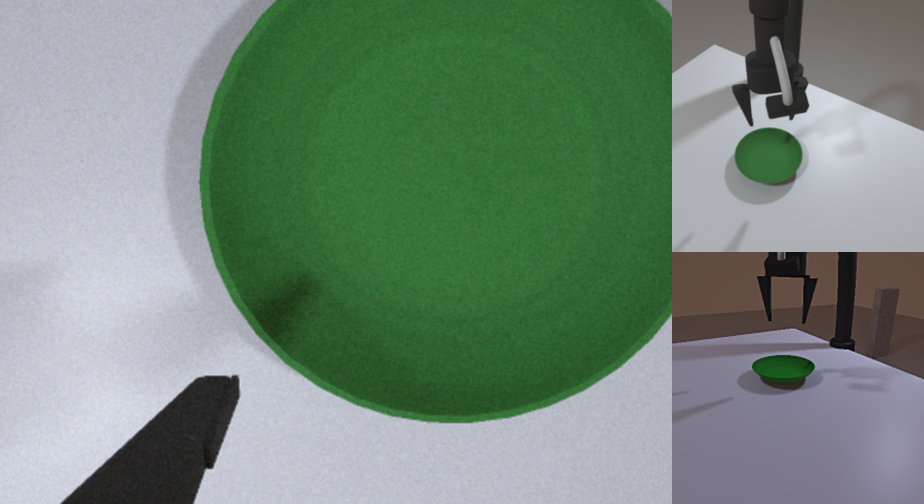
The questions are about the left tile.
Between pixel (186, 235) and pixel (359, 16), the nearer to the camera turns out to be pixel (359, 16).
The depth of the bowl located at (460, 172) is 249mm.
In the comparison between pixel (617, 163) and pixel (398, 484), the closer to the camera is pixel (617, 163).
Looking at pixel (650, 69) and pixel (52, 93), the one further back is pixel (52, 93).
The distance between the lens and pixel (270, 93) is 231mm.
The bowl located at (460, 172) and pixel (270, 93) sit about 68mm from each other.
